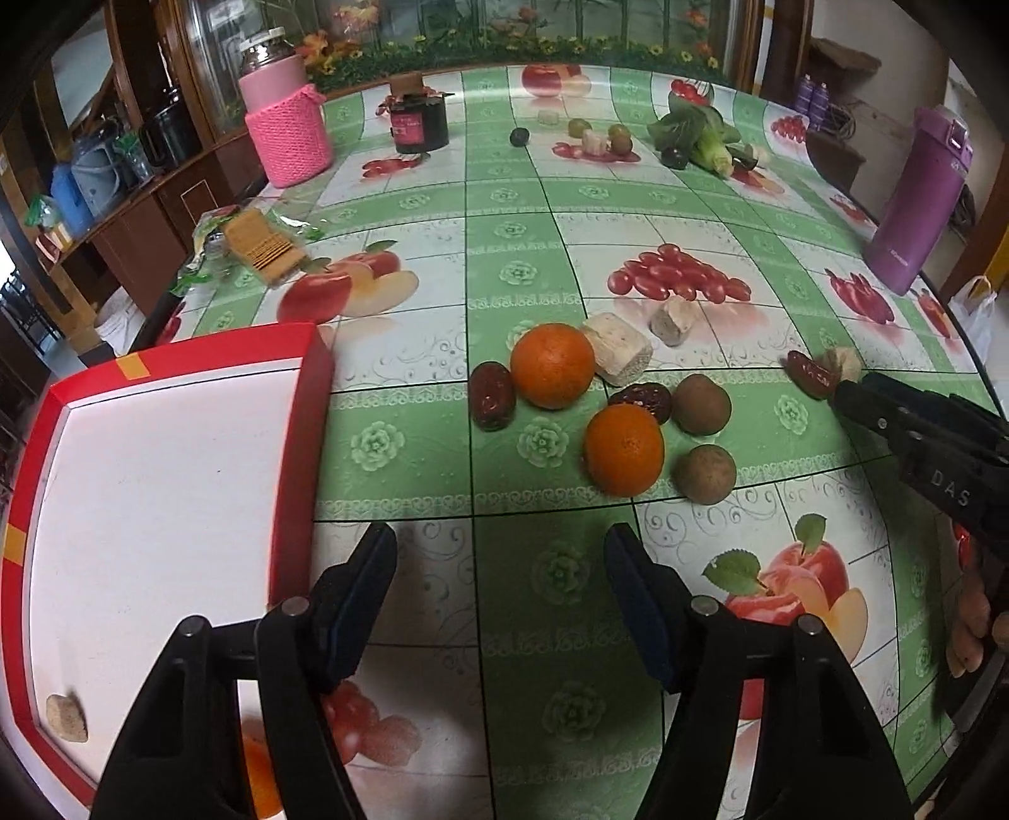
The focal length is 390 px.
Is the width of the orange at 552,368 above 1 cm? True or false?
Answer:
True.
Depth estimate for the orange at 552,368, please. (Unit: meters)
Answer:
0.135 m.
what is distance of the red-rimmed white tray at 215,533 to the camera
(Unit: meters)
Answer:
0.124 m.
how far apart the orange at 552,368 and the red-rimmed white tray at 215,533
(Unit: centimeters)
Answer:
15.0 cm.
